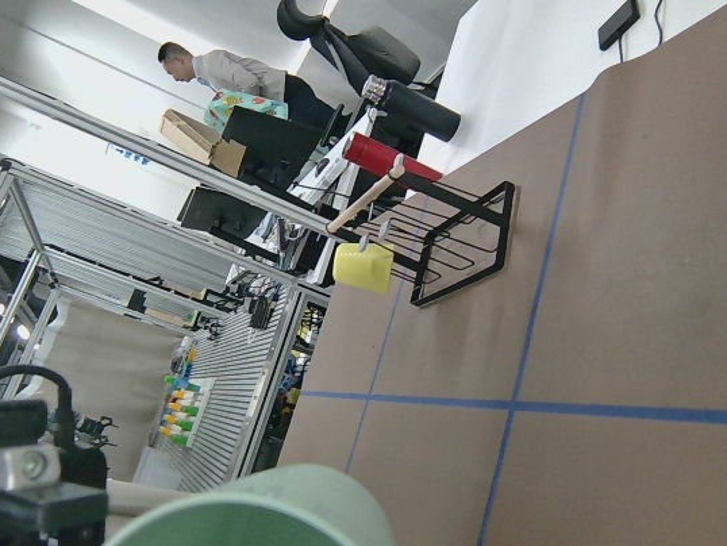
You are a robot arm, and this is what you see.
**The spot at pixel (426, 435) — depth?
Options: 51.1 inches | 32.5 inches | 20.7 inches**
32.5 inches

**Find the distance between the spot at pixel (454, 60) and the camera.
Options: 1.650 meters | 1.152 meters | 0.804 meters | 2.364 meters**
1.650 meters

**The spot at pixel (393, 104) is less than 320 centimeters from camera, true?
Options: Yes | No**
Yes

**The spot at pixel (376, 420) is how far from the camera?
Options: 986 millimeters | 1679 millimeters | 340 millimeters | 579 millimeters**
986 millimeters

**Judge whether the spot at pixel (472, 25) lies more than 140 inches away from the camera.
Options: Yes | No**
No

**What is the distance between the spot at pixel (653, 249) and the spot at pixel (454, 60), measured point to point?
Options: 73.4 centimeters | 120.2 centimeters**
120.2 centimeters

